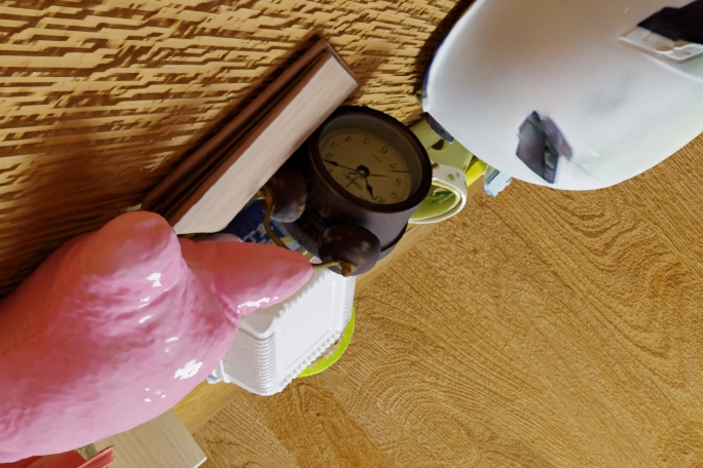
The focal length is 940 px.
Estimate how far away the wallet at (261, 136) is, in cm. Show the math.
Edges: (171, 225), (343, 61)
Real size ~ 11.4 cm
Apparent size = sqrt((343 - 171)**2 + (225 - 61)**2) = 238 px
Depth = focal length * real size / apparent size = 940 * 11.4 / 238 = 45.0 cm
